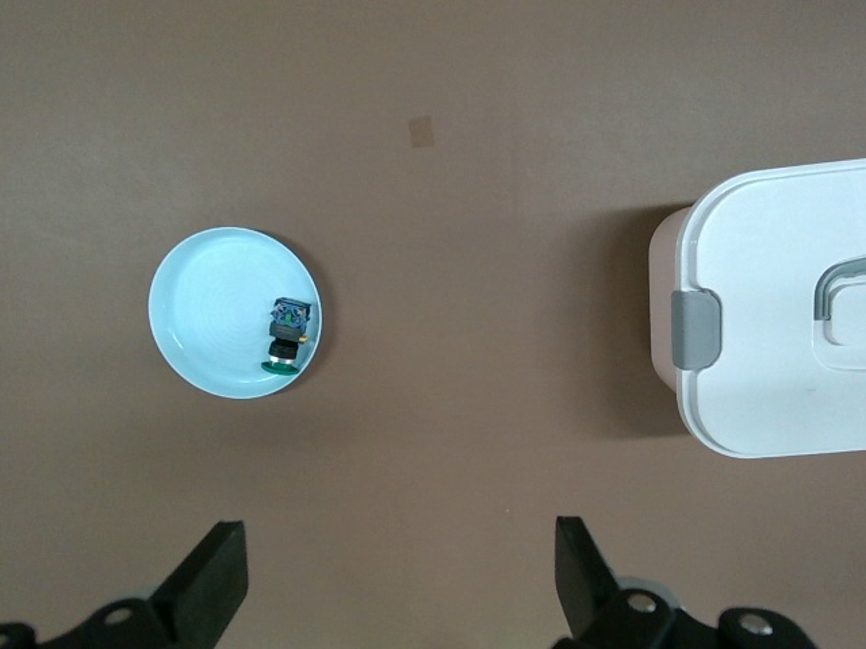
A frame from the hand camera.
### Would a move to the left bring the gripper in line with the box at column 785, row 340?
No

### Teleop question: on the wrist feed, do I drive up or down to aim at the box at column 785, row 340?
Up

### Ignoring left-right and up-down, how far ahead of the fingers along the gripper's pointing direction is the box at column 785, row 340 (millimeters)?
~259 mm

